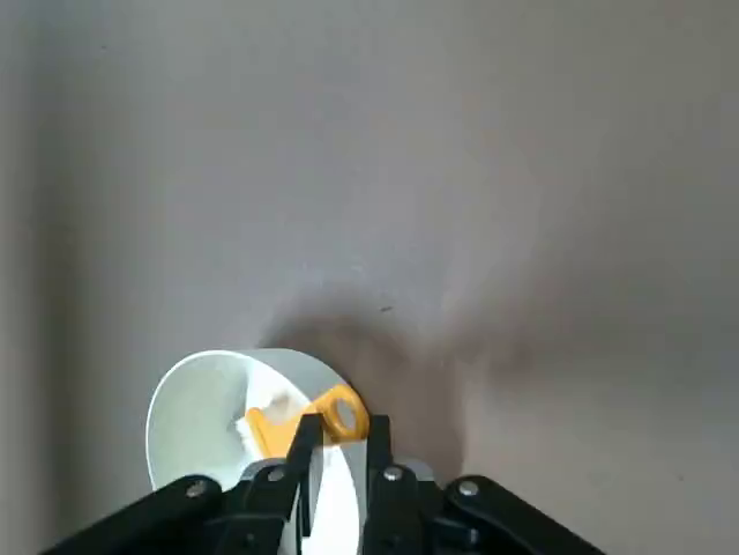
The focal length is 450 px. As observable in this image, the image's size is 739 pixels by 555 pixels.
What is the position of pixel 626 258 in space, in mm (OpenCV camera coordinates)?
(92, -8, 161)

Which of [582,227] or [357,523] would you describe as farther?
[357,523]

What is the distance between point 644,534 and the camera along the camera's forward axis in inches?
6.68

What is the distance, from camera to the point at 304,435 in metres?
0.133

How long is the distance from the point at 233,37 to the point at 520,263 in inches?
7.05

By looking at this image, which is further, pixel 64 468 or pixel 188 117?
pixel 64 468

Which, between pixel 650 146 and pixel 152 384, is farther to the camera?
pixel 152 384

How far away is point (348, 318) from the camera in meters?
0.215

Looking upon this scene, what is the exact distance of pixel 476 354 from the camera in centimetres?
19.0

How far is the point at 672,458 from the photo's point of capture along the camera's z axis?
162 millimetres

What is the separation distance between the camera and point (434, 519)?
0.095 metres

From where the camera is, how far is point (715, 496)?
0.158 meters

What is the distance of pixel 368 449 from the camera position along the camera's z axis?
0.412 ft

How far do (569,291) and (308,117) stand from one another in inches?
5.48

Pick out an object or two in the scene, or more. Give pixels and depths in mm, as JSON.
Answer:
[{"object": "brush", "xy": [271, 433], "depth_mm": 212}]

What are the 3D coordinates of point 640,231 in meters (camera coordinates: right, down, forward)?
(0.096, -0.017, 0.158)

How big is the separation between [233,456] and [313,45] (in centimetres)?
21.0

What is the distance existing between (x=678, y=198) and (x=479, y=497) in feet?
0.405
